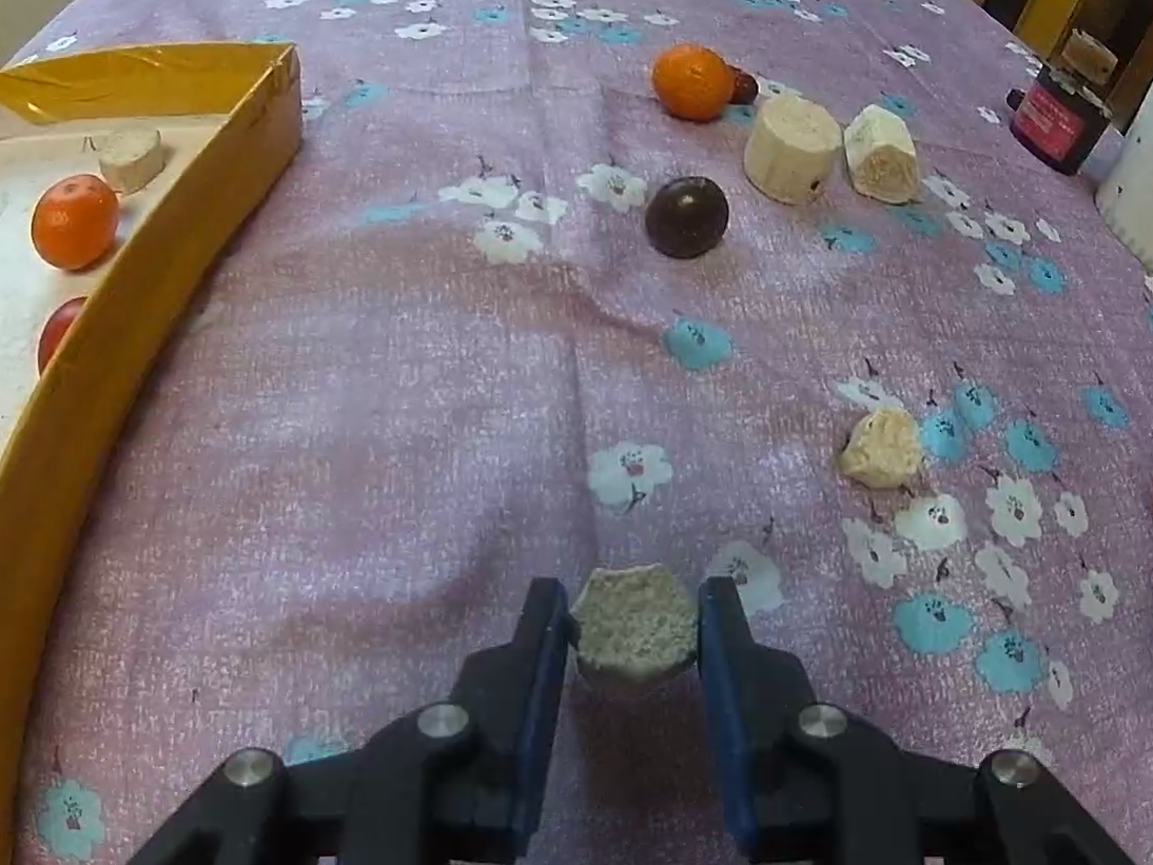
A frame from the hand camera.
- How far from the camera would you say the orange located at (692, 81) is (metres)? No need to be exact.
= 0.24
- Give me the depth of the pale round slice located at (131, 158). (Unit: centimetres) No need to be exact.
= 18
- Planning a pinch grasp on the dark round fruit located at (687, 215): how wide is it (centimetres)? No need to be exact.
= 3
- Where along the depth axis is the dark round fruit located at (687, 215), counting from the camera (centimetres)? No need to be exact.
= 20
